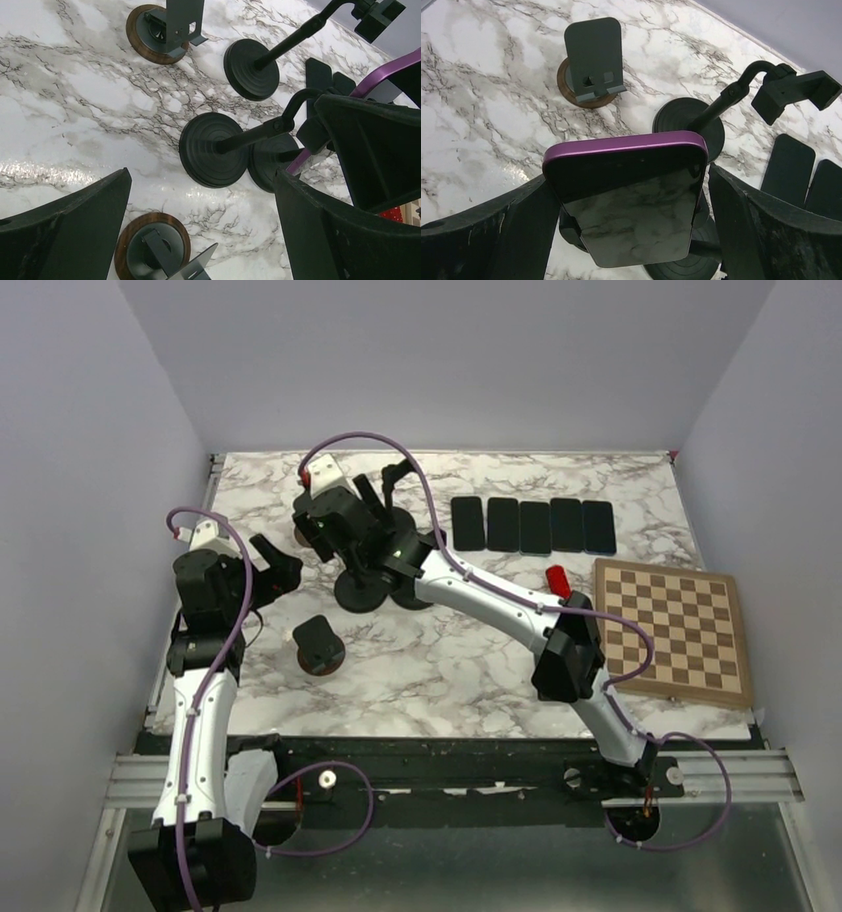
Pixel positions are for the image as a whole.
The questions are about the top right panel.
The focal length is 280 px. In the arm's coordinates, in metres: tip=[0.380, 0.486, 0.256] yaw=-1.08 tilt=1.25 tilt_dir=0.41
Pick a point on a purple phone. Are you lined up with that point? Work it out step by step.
Purple phone: at (631, 199)
Where the gripper would land if lowered vertically: (635, 173)
Gap right in the picture ≈ -0.004 m
Gap up in the picture ≈ -0.015 m
Picture right, in the arm's axes = (cos(yaw), sin(yaw)) = (cos(-1.08), sin(-1.08)) = (0.471, -0.882)
Picture up, in the arm's axes = (-sin(yaw), cos(yaw)) = (0.882, 0.471)
Move = gap right × picture right + gap up × picture up = -0.004 × (0.471, -0.882) + (-0.015) × (0.882, 0.471) = (-0.015, -0.004) m
New position = tip + move = (0.380, 0.486) + (-0.015, -0.004) = (0.365, 0.482) m
Length of the move = √((-0.015)² + (-0.004)²) = 0.016 m
Lined up (within 0.02 m)? 0.016 < 0.02, so yes
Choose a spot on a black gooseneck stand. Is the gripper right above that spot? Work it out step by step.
Black gooseneck stand: at (684, 276)
Where the gripper would land if lowered vertically: (635, 173)
Gap right in the picture ≈ 0.102 m
Gap up in the picture ≈ -0.076 m
Picture right, in the arm's axes = (cos(yaw), sin(yaw)) = (cos(-1.08), sin(-1.08)) = (0.471, -0.882)
Picture up, in the arm's axes = (-sin(yaw), cos(yaw)) = (0.882, 0.471)
Move = gap right × picture right + gap up × picture up = 0.102 × (0.471, -0.882) + (-0.076) × (0.882, 0.471) = (-0.019, -0.126) m
New position = tip + move = (0.380, 0.486) + (-0.019, -0.126) = (0.361, 0.360) m
Length of the move = √((-0.019)² + (-0.126)²) = 0.127 m
Lined up (within 0.02 m)? 0.127 ≥ 0.02, so no
